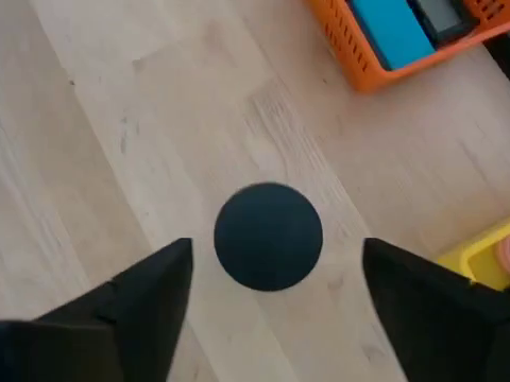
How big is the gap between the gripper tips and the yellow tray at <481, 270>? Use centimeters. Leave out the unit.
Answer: 20.5
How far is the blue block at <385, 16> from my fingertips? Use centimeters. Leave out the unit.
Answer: 20.6
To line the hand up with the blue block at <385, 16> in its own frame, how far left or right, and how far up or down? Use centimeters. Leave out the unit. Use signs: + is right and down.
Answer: 8.5, -8.6
